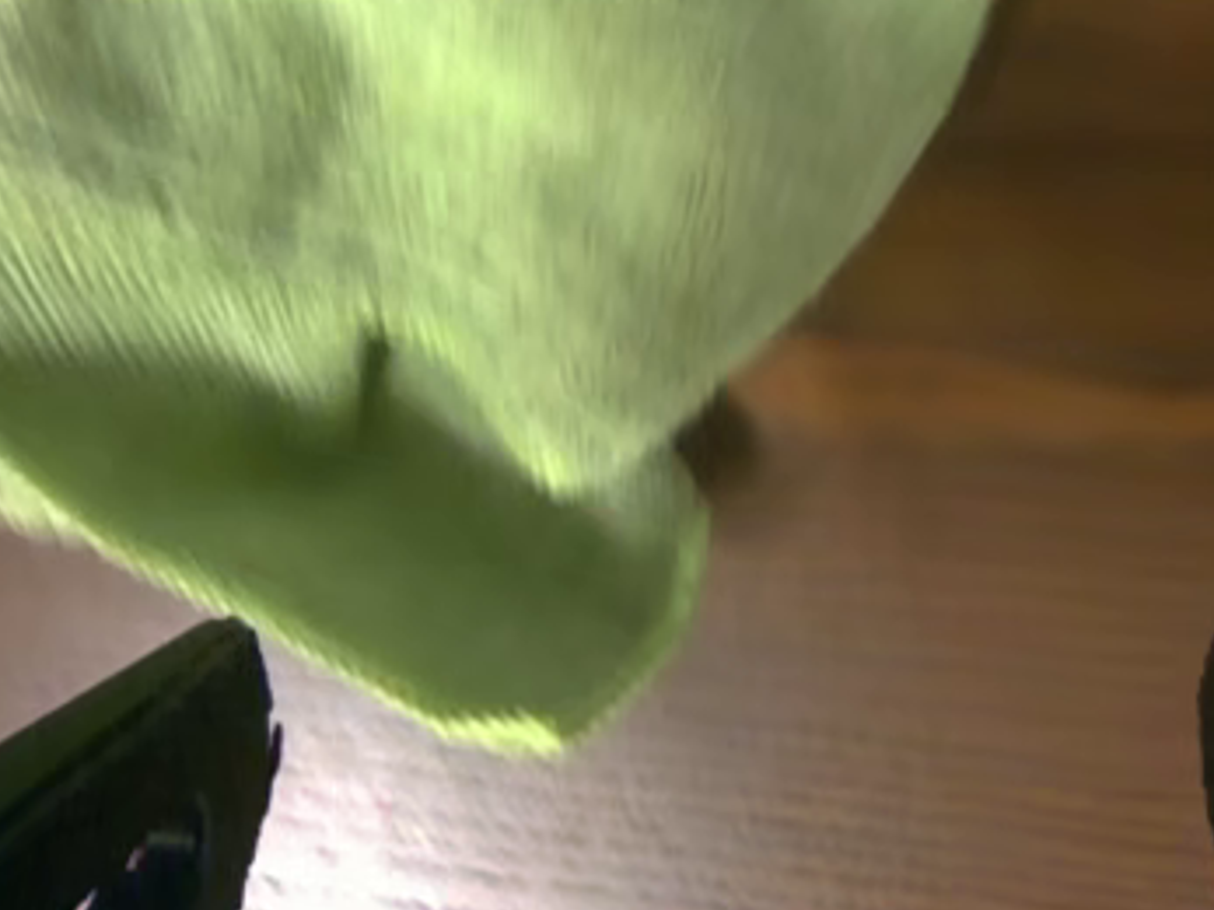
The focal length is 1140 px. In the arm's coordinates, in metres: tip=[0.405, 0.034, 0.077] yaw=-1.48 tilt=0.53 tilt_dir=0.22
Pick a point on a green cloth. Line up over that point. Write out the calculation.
Green cloth: at (288, 50)
Where the gripper would land: (758, 562)
Offset right in the image ≈ -0.063 m
Offset up in the image ≈ 0.073 m
Image right, in the arm's axes = (cos(yaw), sin(yaw)) = (cos(-1.48), sin(-1.48)) = (0.091, -0.996)
Image up, in the arm's axes = (-sin(yaw), cos(yaw)) = (0.996, 0.091)
Move = offset right × image right + offset up × image up = -0.063 × (0.091, -0.996) + 0.073 × (0.996, 0.091) = (0.067, 0.069) m
New position = tip + move = (0.405, 0.034) + (0.067, 0.069) = (0.472, 0.103) m
Distance to move = √(0.067² + 0.069²) = 0.096 m
Already lined up (within 0.02 m)? 0.096 ≥ 0.02, so no
